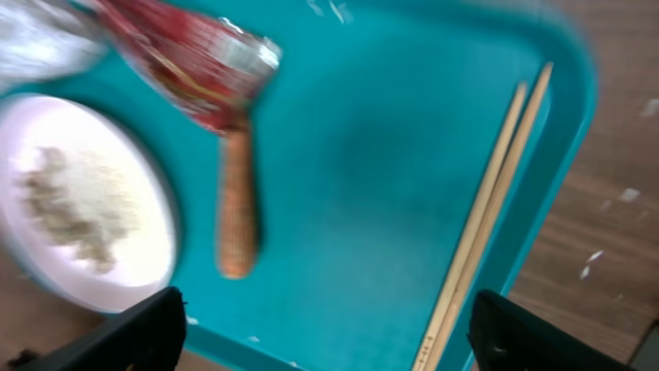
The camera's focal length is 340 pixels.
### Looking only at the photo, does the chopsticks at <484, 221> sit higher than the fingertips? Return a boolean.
true

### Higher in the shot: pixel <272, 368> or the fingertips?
the fingertips

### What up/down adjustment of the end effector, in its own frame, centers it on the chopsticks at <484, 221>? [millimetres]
31 down

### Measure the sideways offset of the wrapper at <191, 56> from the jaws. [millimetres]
84 to the left

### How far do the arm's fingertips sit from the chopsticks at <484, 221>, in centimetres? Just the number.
13.9

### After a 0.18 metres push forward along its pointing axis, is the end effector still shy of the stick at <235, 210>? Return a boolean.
false

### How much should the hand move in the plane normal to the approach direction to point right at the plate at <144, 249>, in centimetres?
15.2 to the left; 9.3 down

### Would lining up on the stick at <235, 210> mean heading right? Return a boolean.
false

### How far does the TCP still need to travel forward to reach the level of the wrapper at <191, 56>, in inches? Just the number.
5.7

